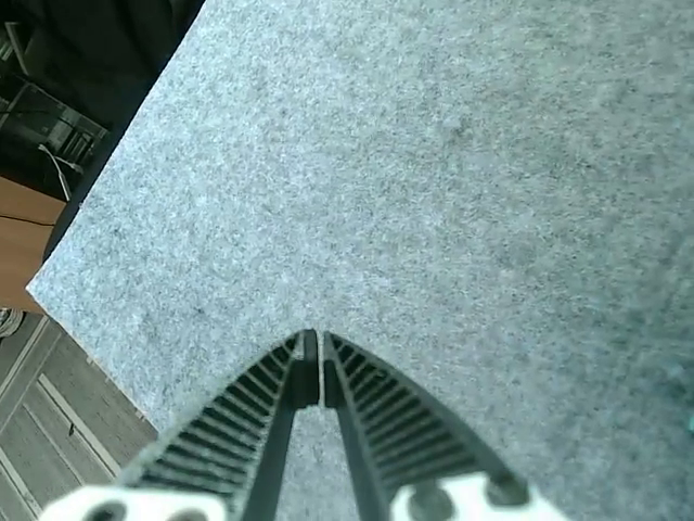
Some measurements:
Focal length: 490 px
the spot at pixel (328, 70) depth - 33 cm
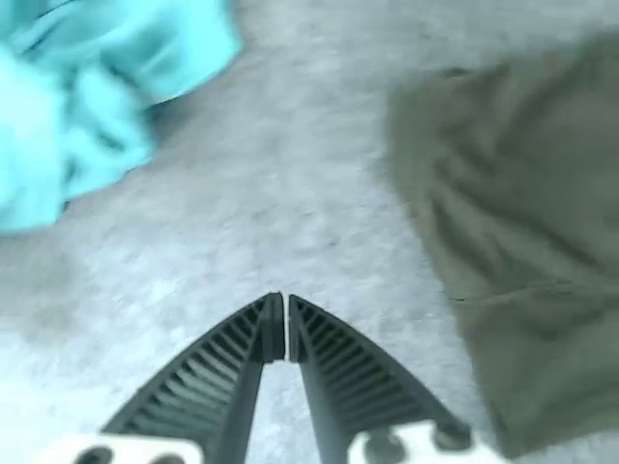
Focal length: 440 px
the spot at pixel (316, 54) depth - 23 cm
